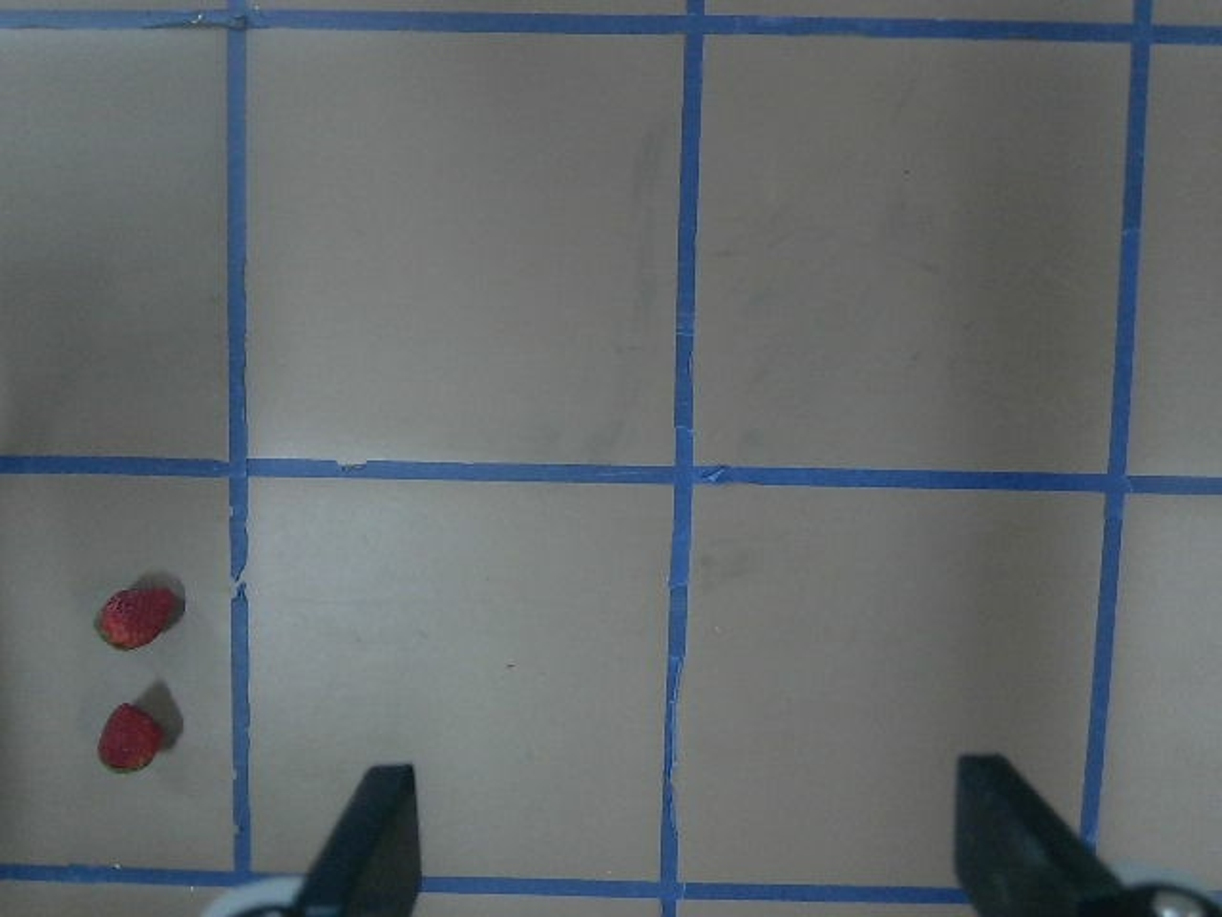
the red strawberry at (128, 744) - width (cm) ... 3
